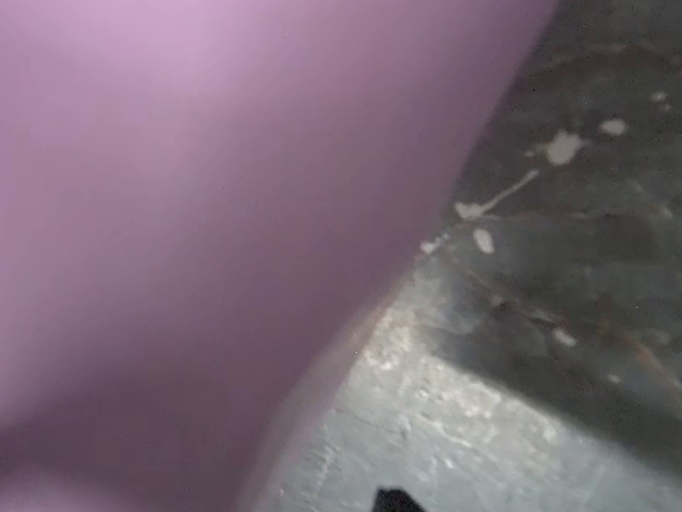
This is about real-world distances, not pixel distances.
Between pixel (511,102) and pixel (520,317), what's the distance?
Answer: 3.8 centimeters
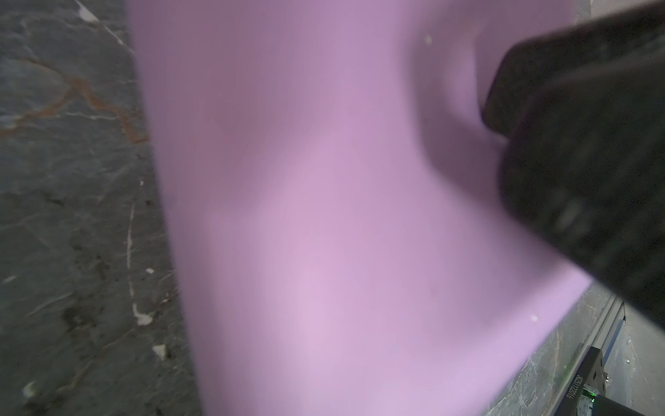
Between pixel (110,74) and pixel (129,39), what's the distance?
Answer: 1.3 centimeters
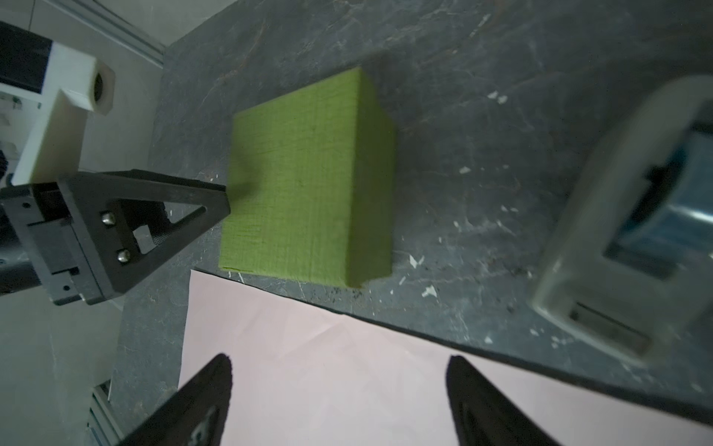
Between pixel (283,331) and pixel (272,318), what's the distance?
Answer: 2.0 centimeters
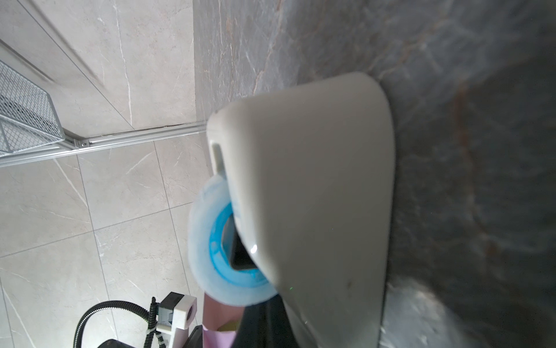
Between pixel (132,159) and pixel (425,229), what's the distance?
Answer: 89.6 centimeters
